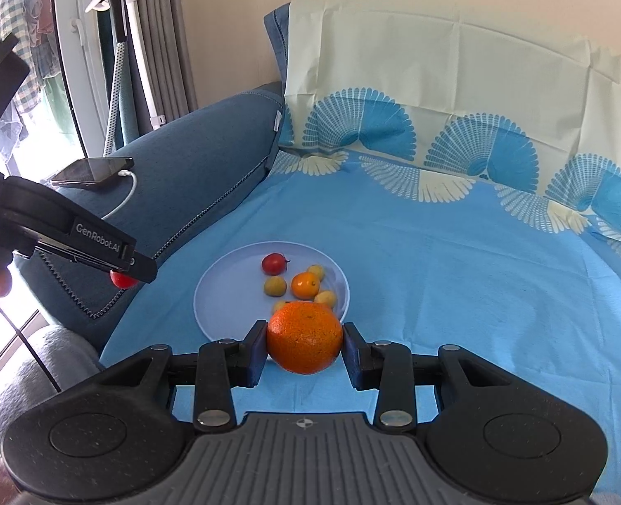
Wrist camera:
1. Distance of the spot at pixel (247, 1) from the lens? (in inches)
27.6 in
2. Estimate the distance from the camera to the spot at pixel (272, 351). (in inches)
4.7 in
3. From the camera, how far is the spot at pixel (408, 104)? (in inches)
22.9 in
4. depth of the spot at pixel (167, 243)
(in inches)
17.4 in
